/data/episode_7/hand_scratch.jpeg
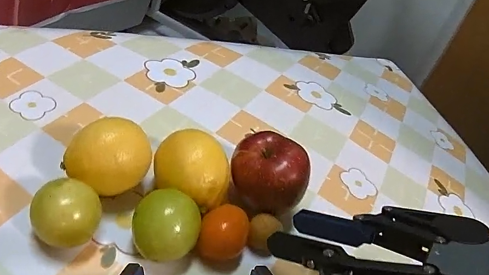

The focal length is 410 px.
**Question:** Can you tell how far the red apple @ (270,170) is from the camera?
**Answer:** 29.1 centimeters

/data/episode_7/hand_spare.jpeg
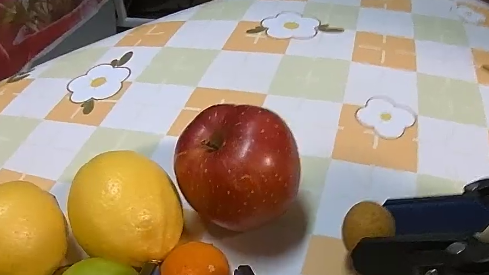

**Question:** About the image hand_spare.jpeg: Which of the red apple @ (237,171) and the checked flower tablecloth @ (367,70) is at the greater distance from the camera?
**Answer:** the checked flower tablecloth

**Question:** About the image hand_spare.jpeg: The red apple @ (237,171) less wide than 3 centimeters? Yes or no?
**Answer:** no

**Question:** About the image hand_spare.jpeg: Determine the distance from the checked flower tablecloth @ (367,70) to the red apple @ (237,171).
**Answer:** 18.2 centimeters

